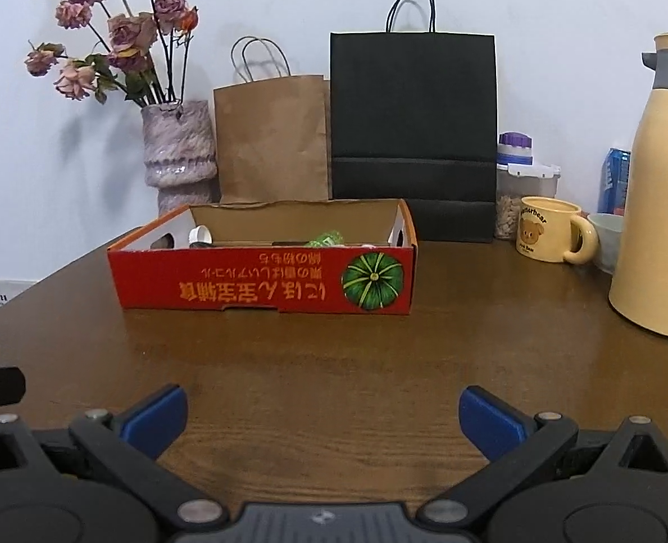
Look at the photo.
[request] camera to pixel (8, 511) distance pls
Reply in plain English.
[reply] That's 4.1 centimetres.
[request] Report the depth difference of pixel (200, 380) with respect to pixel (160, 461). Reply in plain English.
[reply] About 8.6 centimetres further away.
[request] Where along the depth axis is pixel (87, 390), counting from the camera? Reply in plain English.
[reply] Pixel (87, 390) sits about 29.2 centimetres away.
